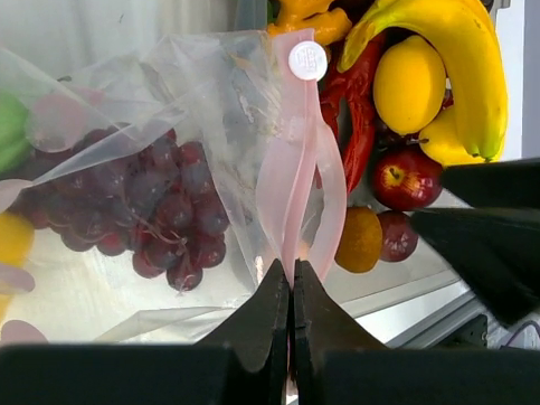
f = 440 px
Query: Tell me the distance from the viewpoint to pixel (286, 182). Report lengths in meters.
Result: 0.149
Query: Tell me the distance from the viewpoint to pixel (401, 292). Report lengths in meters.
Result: 0.426
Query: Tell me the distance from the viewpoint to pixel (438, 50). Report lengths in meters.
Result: 0.389
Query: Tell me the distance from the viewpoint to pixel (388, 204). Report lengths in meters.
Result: 0.471
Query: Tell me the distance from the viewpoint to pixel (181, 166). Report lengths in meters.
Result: 0.330
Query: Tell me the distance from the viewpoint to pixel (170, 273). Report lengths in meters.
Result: 0.347
